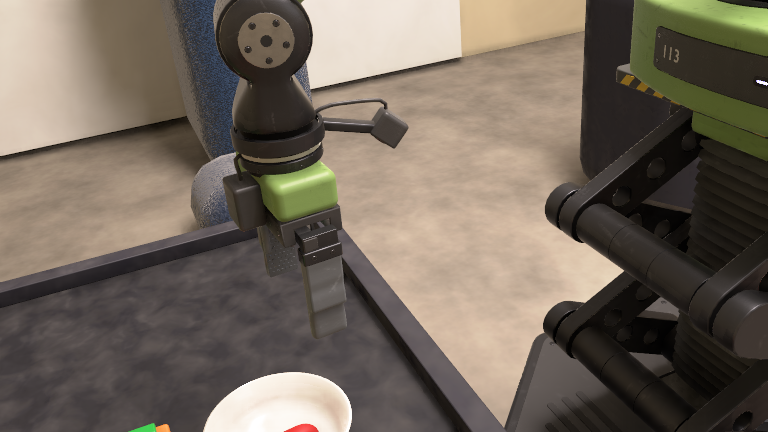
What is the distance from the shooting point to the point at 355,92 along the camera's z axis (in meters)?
2.867

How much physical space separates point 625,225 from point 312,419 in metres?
0.363

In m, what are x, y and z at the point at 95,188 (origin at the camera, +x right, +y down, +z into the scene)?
(-0.921, -0.088, 2.258)

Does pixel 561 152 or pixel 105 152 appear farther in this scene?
pixel 105 152

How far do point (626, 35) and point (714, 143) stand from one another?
3.156ft

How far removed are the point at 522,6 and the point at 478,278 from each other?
76.59 inches

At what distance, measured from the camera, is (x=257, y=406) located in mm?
720

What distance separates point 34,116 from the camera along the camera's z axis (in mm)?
2529

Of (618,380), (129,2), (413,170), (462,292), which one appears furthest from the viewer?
(129,2)

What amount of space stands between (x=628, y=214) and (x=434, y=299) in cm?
80.4

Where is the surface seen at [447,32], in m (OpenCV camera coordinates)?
(0.272, -0.785, 3.027)

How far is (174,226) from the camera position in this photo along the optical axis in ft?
6.480

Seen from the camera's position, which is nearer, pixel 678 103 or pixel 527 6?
pixel 678 103

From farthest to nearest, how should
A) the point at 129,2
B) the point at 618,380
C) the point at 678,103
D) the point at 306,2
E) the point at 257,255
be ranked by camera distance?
the point at 306,2, the point at 129,2, the point at 257,255, the point at 618,380, the point at 678,103

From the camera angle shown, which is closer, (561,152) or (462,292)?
(462,292)

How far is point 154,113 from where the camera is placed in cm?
268.8

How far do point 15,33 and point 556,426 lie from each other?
7.510 feet

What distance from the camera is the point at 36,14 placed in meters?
2.401

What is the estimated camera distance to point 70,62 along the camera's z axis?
2502 millimetres

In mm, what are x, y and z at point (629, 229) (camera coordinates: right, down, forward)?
(233, 13, 671)

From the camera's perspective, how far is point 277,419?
71.9 centimetres

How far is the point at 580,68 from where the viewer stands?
113.04 inches

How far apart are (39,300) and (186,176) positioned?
1.322 meters
